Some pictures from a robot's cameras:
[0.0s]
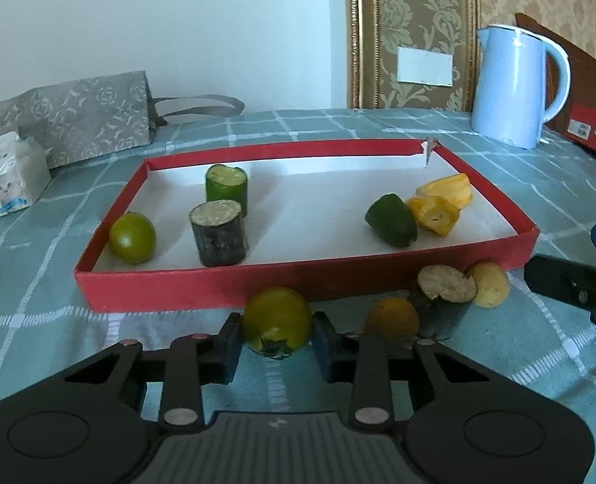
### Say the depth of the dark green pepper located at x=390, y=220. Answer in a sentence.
The range from the camera to the dark green pepper located at x=390, y=220 is 22.5 cm.

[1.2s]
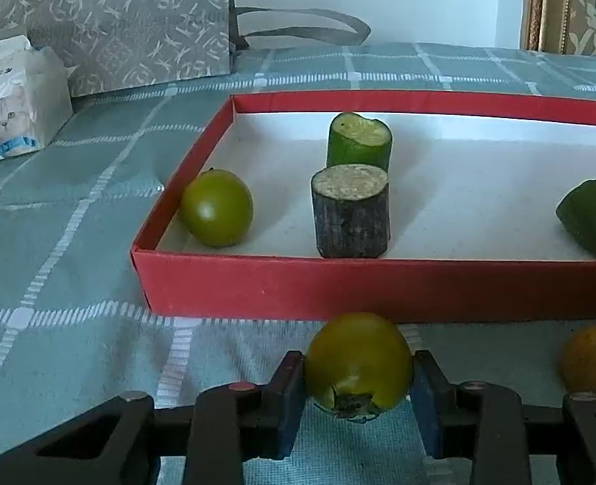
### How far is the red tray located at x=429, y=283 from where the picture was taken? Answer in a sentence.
Relative to the camera, the red tray located at x=429, y=283 sits at a depth of 17.6 cm.

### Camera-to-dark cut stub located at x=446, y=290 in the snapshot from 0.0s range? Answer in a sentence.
The camera depth at the dark cut stub located at x=446, y=290 in the snapshot from 0.0s is 15.6 cm.

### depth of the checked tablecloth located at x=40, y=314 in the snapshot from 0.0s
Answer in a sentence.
The z-distance from the camera to the checked tablecloth located at x=40, y=314 in the snapshot from 0.0s is 16.8 cm.

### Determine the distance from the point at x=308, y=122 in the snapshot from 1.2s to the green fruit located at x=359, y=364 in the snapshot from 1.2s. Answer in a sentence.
The segment joining the point at x=308, y=122 in the snapshot from 1.2s and the green fruit located at x=359, y=364 in the snapshot from 1.2s has a length of 23.1 cm.

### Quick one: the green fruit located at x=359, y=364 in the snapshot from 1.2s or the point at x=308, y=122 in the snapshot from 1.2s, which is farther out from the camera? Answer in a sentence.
When the point at x=308, y=122 in the snapshot from 1.2s and the green fruit located at x=359, y=364 in the snapshot from 1.2s are compared by camera distance, the farther is the point at x=308, y=122 in the snapshot from 1.2s.

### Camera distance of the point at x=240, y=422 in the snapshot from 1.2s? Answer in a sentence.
The depth of the point at x=240, y=422 in the snapshot from 1.2s is 9.7 cm.

